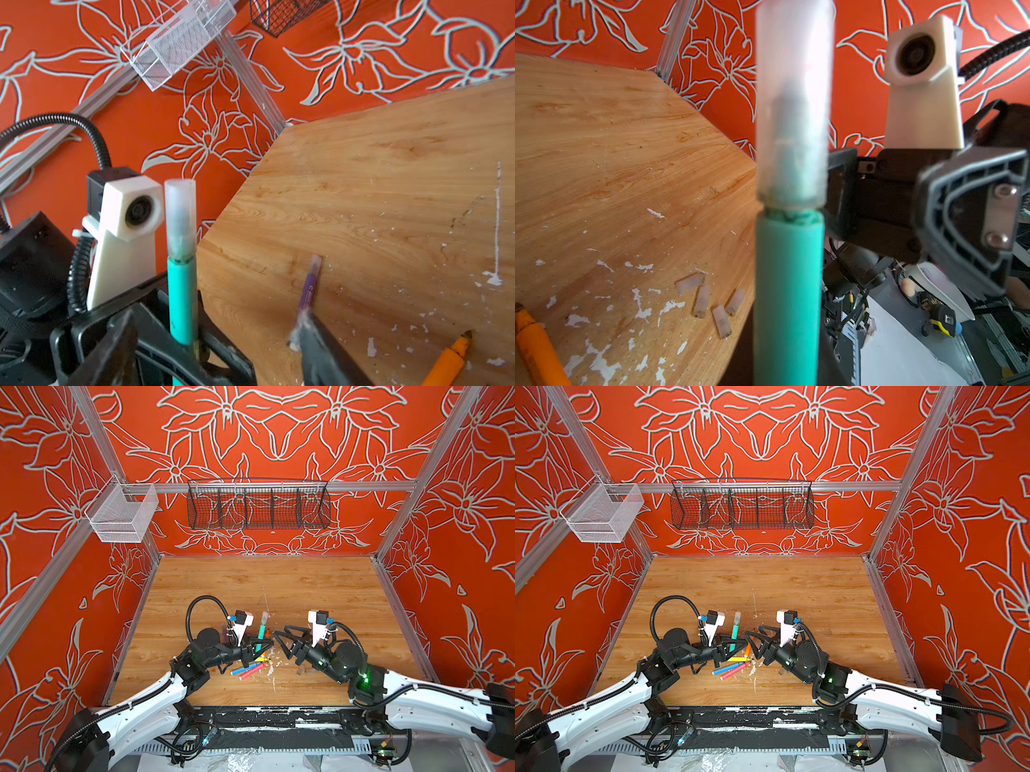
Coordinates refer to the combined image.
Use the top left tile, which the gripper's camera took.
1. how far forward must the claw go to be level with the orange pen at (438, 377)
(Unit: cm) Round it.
7 centimeters
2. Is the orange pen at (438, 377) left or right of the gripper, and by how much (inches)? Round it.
8 inches to the right
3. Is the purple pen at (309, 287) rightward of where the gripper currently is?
yes
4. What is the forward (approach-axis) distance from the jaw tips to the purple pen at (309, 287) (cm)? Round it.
22 centimeters
